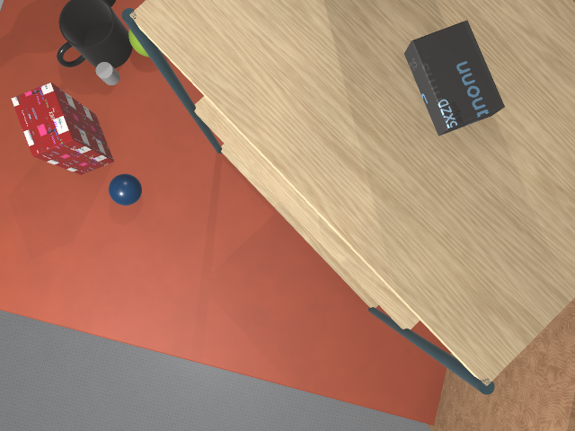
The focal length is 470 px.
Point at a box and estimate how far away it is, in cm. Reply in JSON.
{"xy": [453, 77], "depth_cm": 33.4}
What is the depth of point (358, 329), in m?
0.809
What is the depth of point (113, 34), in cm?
77.2
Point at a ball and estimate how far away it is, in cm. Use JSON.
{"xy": [125, 189], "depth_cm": 77.8}
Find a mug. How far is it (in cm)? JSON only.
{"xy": [91, 30], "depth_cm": 85.2}
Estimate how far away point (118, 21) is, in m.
0.783
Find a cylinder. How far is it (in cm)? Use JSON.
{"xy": [108, 74], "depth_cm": 81.3}
